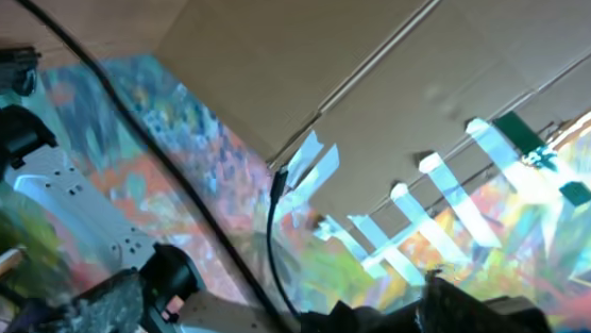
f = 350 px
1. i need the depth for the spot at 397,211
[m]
0.999
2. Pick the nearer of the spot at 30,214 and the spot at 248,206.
spot at 248,206
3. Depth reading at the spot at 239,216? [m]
1.116
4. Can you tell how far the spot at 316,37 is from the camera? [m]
0.841
